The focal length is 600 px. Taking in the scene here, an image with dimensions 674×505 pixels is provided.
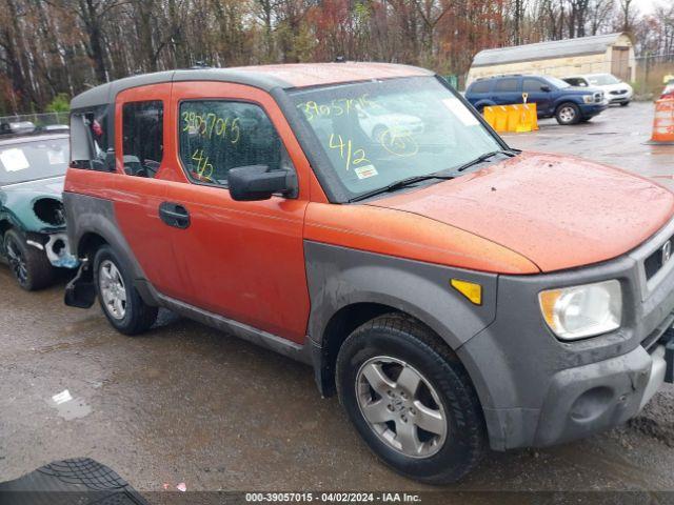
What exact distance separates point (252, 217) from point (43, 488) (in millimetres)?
1658

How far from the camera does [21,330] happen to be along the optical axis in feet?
17.3

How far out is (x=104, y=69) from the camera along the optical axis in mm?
35562

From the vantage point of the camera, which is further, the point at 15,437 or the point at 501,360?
the point at 15,437

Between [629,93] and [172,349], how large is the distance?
25.4 meters

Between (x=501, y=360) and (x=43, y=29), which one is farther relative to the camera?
(x=43, y=29)

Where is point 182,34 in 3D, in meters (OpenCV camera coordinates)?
(-9.23, -13.07, 35.69)

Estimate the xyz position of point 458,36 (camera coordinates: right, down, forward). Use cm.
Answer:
(940, -1672, 4609)

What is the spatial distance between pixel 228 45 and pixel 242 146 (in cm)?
3406

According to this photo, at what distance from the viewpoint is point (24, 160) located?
684 cm

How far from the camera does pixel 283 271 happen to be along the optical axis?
10.3 ft

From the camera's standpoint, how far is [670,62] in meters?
31.5

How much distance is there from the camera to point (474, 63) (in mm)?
34469

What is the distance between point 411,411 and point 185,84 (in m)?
2.39

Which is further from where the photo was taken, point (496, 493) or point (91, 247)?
point (91, 247)

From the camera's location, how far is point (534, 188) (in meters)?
2.91

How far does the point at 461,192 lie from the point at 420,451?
4.10 feet

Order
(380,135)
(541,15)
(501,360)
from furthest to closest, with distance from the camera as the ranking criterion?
(541,15) > (380,135) > (501,360)

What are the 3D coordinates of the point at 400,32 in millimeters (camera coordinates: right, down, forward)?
(4522, -15660, 42344)

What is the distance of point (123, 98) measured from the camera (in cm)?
422

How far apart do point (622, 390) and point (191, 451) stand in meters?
2.23

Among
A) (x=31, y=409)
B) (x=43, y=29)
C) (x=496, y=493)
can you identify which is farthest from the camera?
(x=43, y=29)

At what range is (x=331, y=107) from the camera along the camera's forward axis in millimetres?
3244
